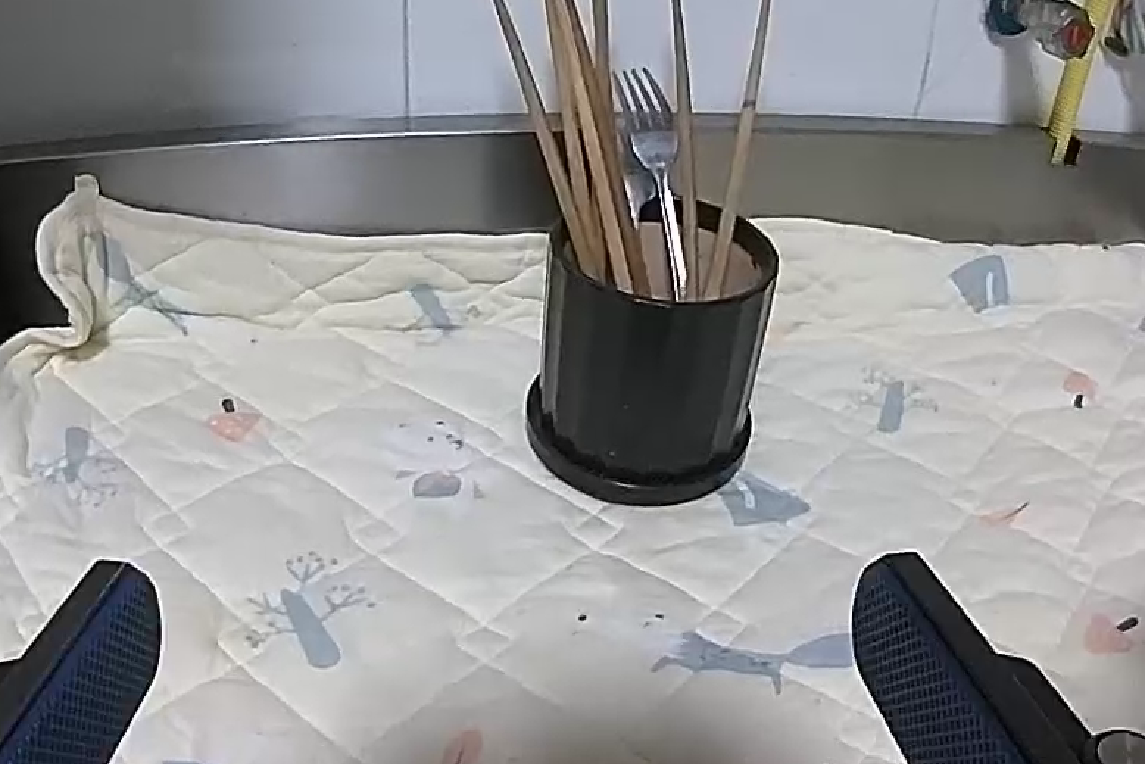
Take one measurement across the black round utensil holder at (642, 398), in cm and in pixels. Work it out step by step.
Actual size ≈ 9.6 cm
Edge pixels: (544, 341), (755, 373)
Size in the image = √((755 − 544)² + (373 − 341)²) = 213 px
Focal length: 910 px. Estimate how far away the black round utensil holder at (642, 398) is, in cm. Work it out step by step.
Distance = focal length × actual size / size in the image = 910 × 9.6 / 213 = 41.0 cm
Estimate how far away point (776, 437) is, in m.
0.454
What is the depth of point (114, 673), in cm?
9.6
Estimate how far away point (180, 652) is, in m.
0.331
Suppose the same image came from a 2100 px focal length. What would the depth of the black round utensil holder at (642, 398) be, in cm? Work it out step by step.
Distance = focal length × actual size / size in the image = 2100 × 9.6 / 213 = 94.6 cm
